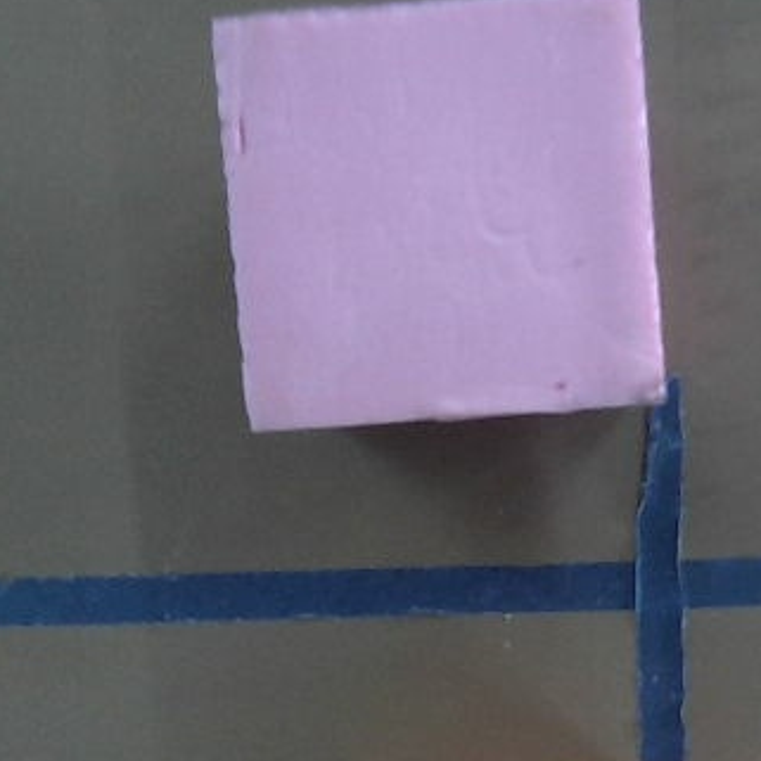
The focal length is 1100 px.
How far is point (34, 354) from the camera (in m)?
0.22
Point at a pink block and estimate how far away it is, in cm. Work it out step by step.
Location: (437, 162)
Edges: (231, 228), (649, 192)
Size in the image = sqrt((649 - 231)**2 + (228 - 192)**2) = 420 px
Actual size ~ 6.0 cm
Distance from the camera = focal length * actual size / size in the image = 1100 * 6.0 / 420 = 15.7 cm
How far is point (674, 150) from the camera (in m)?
0.22
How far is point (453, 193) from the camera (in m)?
0.16
